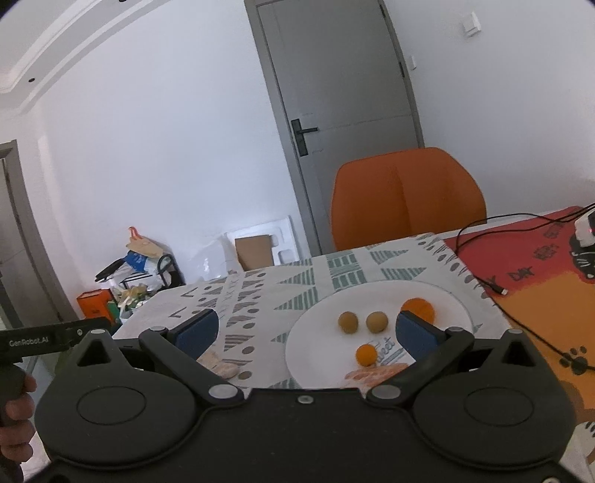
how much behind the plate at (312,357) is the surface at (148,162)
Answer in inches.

54.2

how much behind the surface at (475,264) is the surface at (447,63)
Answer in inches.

21.3

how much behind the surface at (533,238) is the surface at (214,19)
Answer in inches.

35.5

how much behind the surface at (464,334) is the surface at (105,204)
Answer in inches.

66.7

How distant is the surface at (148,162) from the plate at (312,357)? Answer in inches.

75.0

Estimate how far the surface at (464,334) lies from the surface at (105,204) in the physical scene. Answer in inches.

93.9

